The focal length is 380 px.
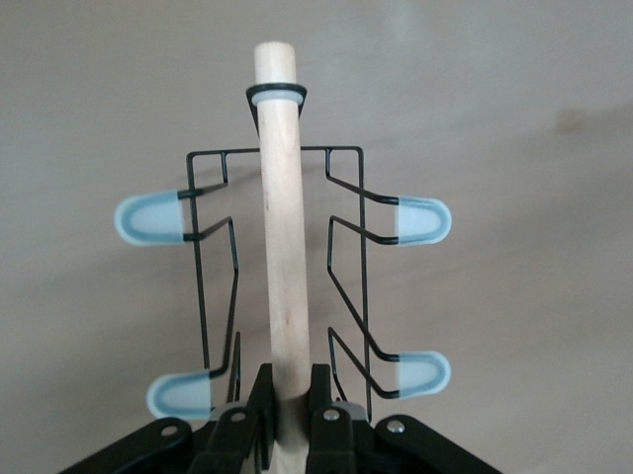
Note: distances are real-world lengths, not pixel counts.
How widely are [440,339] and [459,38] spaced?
0.307 m

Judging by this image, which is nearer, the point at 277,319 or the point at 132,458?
the point at 132,458

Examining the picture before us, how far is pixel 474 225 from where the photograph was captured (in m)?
0.399

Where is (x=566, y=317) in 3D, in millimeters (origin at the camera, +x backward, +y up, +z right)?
(-434, -87, 282)

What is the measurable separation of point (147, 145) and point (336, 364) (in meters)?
0.290

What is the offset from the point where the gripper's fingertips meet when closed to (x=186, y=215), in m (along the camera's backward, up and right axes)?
(-0.192, 0.086, -0.114)

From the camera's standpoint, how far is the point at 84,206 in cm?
35.4

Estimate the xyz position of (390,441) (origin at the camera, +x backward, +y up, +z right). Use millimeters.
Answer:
(-104, -55, 19)

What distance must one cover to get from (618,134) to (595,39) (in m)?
0.098

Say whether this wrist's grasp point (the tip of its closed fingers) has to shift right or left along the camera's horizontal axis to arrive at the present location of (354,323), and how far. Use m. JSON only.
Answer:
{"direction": "right", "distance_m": 0.047}

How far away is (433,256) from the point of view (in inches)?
15.79

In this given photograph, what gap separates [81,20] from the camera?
32.2cm

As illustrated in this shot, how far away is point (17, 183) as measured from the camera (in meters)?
0.344

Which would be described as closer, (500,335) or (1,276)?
(1,276)

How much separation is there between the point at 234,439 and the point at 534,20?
0.434 metres

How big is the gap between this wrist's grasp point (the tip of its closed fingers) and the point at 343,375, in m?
0.270

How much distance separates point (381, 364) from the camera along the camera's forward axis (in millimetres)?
424

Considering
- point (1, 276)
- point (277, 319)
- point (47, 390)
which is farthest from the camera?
point (47, 390)

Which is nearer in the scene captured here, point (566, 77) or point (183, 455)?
point (183, 455)

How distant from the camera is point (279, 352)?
0.428 feet

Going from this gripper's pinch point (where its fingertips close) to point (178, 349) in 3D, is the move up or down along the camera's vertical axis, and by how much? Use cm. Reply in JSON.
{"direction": "down", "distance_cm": 4.9}

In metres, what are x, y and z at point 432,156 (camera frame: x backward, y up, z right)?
(-0.379, 0.084, 0.112)

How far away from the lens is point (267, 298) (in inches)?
15.42

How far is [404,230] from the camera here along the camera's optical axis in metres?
0.163

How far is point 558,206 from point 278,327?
390mm

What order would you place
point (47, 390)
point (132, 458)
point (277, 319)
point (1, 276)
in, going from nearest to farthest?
1. point (132, 458)
2. point (277, 319)
3. point (1, 276)
4. point (47, 390)

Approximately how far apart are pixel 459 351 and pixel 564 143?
9.69 inches
